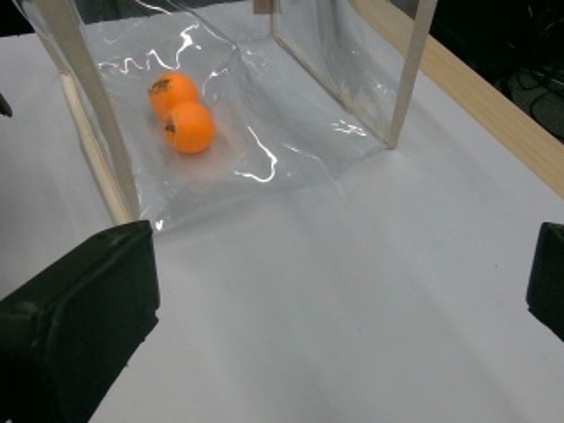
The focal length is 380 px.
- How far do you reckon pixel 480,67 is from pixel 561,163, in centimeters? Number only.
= 129.2
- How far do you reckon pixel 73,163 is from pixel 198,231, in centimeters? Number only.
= 11.9
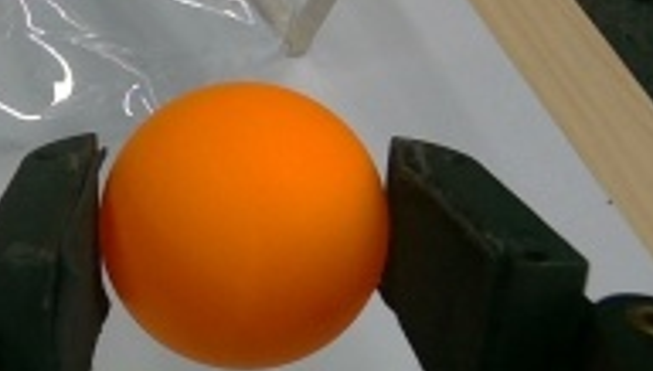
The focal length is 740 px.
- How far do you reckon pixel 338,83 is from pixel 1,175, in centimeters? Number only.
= 15.6
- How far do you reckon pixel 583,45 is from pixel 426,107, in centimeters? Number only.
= 14.3
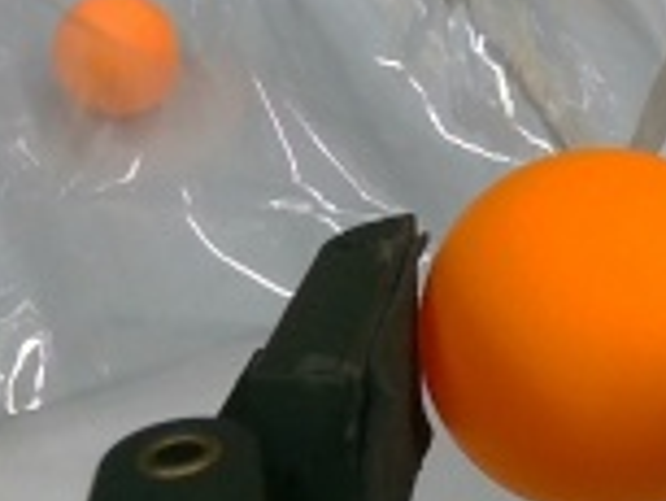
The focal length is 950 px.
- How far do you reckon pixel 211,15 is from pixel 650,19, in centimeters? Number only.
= 18.9
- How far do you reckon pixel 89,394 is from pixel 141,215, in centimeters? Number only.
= 6.3
